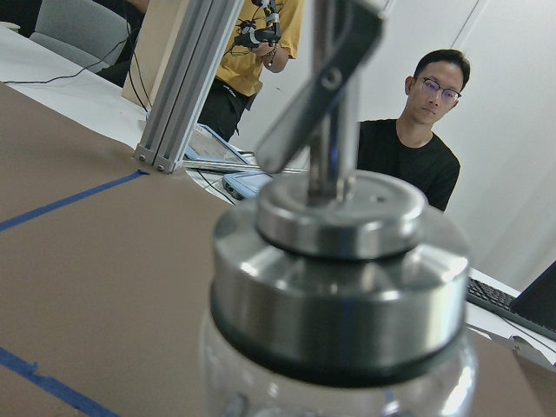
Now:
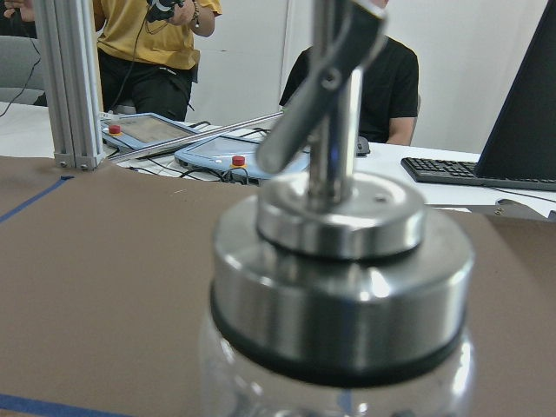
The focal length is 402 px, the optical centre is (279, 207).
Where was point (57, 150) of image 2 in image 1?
[142, 143]
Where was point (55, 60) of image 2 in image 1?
[181, 65]
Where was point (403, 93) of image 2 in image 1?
[437, 194]
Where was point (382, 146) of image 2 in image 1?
hidden
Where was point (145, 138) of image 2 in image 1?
[199, 150]
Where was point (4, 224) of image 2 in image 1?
[84, 201]
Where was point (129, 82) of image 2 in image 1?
hidden
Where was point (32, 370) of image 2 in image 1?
[110, 377]
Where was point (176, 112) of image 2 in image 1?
[225, 131]
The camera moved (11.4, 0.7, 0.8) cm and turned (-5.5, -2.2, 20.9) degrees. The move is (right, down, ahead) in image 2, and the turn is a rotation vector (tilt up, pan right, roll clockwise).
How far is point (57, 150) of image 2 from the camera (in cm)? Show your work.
Same point in image 1: (142, 143)
Lens distortion: small
With the camera's turn undone = (142, 143) rotated by (5.5, 2.2, -20.9) degrees = (136, 156)
Disparity in x = 136 - 57 = 79 px
Pixels from centre = 136 - 279 = -143 px
Depth = (focal length × move right - pixels from centre × move ahead) / disparity = (402 × 11.4 - (-143) × 0.8) / 79 = (4582.8 - (-114.4)) / 79 = 4697.2 / 79 = 59.5 cm
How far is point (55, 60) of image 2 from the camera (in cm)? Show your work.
Same point in image 1: (181, 65)
Lens distortion: small
With the camera's turn undone = (181, 65) rotated by (5.5, 2.2, -20.9) degrees = (142, 66)
Disparity in x = 142 - 55 = 87 px
Pixels from centre = 142 - 279 = -137 px
Depth = (focal length × move right - pixels from centre × move ahead) / disparity = (402 × 11.4 - (-137) × 0.8) / 87 = (4582.8 - (-109.6)) / 87 = 4692.4 / 87 = 53.9 cm
